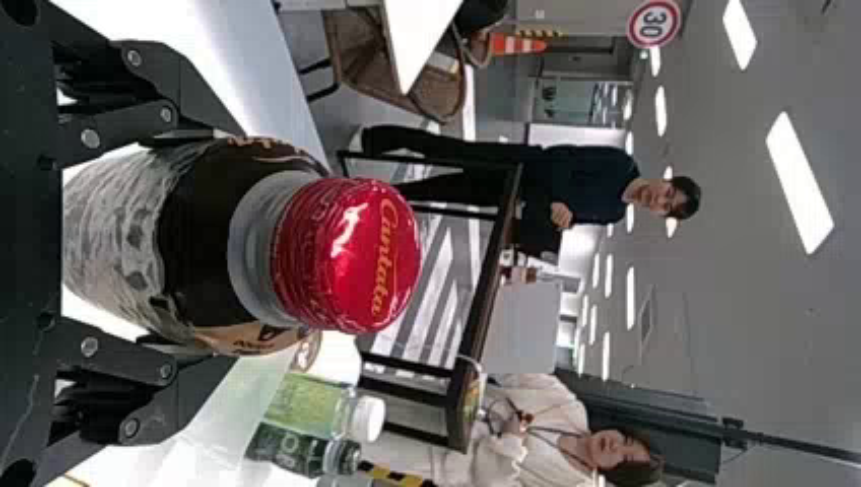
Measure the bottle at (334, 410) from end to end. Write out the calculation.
Real span ≈ 10.5 cm
Endpoints: (275, 396), (382, 423)
Span in pixels = √((382 − 275)² + (423 − 396)²) = 110 px
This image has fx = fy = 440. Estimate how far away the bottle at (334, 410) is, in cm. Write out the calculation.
Distance from the camera = focal length × real span ÷ span in pixels = 440 × 10.5 ÷ 110 = 42.0 cm
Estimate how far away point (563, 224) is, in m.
1.802
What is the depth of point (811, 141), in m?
2.930
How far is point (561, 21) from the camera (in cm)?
687.3
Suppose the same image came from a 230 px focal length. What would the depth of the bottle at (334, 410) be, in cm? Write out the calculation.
Distance from the camera = focal length × real span ÷ span in pixels = 230 × 10.5 ÷ 110 = 22.0 cm
